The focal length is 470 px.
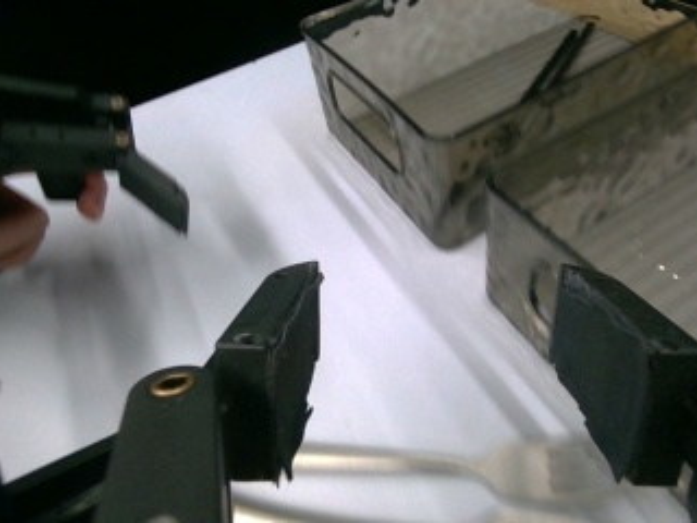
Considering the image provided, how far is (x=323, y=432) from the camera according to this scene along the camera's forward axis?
20.8 cm

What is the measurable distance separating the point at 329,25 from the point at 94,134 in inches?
6.38

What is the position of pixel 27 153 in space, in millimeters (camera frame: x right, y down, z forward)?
(-136, -46, 212)

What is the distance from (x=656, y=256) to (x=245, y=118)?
307 mm

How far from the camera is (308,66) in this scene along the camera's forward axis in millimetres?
419

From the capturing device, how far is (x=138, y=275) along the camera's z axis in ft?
0.974

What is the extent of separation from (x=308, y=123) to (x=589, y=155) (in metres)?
0.218

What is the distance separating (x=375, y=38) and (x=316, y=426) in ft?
0.838

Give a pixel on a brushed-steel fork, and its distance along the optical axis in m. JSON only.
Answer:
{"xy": [449, 465], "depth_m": 0.187}

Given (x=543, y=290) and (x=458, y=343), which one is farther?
(x=458, y=343)

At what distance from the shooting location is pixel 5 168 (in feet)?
0.694

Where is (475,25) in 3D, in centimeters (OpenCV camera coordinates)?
(9.7, -18.0, 35.2)

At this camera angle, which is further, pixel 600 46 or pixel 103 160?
pixel 600 46

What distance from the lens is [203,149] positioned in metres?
0.368

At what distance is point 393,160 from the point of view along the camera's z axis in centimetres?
27.3

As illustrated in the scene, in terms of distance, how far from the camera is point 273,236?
294 millimetres

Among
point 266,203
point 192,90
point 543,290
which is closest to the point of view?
point 543,290

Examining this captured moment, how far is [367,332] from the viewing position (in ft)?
0.774
